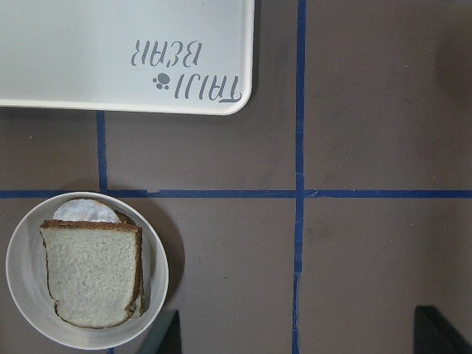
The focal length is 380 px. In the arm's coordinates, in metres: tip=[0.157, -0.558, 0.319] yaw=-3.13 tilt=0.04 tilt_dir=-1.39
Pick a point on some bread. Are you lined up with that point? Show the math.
Bread: at (92, 256)
Where the gripper would land: (278, 208)
Gap right in the image ~ -0.220 m
Gap up in the image ~ -0.048 m
Image right, in the arm's axes = (cos(yaw), sin(yaw)) = (cos(-3.13), sin(-3.13)) = (-1.000, -0.012)
Image up, in the arm's axes = (-sin(yaw), cos(yaw)) = (0.012, -1.000)
Move = gap right * image right + gap up * image up = -0.220 * (-1.000, -0.012) + (-0.048) * (0.012, -1.000) = (0.219, 0.051) m
Target = tip + move = (0.157, -0.558) + (0.219, 0.051) = (0.376, -0.507) m
Distance to move = sqrt(0.219**2 + 0.051**2) = 0.225 m
Lined up (within 0.02 m)? 0.225 >= 0.02, so no
